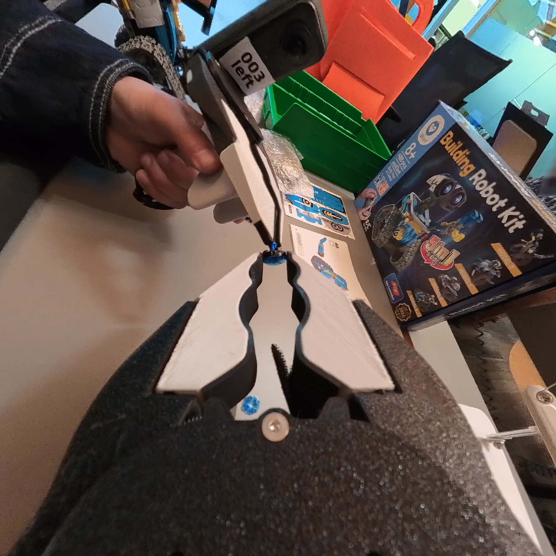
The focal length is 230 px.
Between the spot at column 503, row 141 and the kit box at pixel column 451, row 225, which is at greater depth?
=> the spot at column 503, row 141
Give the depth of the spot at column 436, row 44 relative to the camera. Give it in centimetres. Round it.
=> 429 centimeters
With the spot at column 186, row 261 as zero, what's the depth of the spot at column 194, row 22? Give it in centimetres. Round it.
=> 34 centimeters
